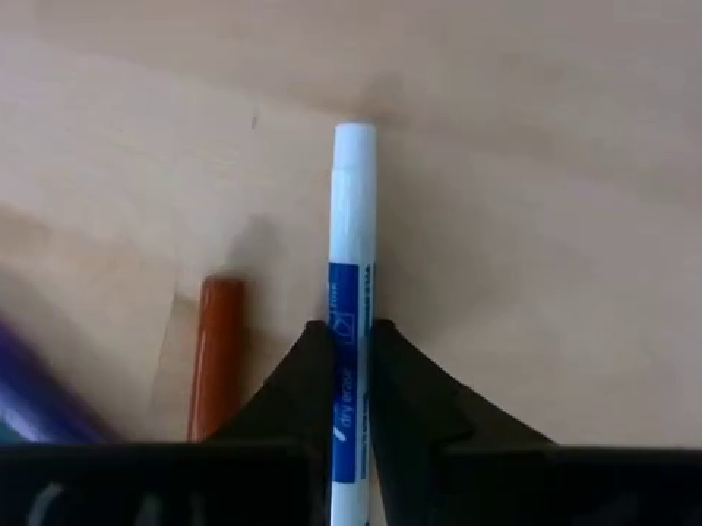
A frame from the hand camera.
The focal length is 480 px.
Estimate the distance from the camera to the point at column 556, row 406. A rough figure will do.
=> I'd estimate 0.08 m.
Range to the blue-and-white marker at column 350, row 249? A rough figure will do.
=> 0.08 m from the camera.
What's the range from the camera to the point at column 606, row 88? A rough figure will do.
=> About 0.07 m from the camera.
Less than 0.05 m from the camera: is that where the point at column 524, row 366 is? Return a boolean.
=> false
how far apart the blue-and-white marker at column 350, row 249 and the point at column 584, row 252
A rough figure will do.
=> Best guess: 0.04 m.
